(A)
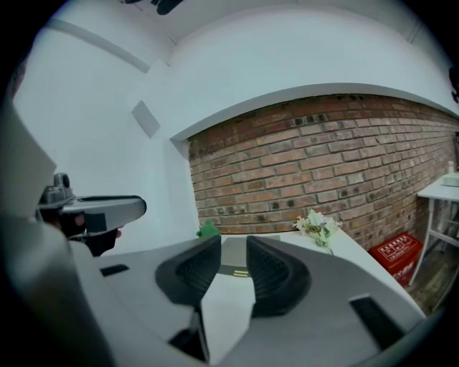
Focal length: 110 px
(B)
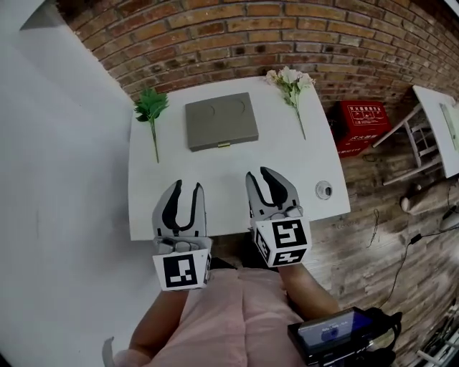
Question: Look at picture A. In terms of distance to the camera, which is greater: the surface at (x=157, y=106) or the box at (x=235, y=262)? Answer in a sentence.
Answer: Checking the surface at (x=157, y=106) against the box at (x=235, y=262), the farther from the camera turns out to be the surface at (x=157, y=106).

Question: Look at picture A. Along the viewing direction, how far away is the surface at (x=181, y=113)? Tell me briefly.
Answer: The surface at (x=181, y=113) is at a depth of 57.7 cm.

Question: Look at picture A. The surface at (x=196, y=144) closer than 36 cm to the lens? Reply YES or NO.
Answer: NO

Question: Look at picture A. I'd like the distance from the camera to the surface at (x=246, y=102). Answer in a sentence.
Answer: The surface at (x=246, y=102) appears at a camera distance of 45.0 cm.

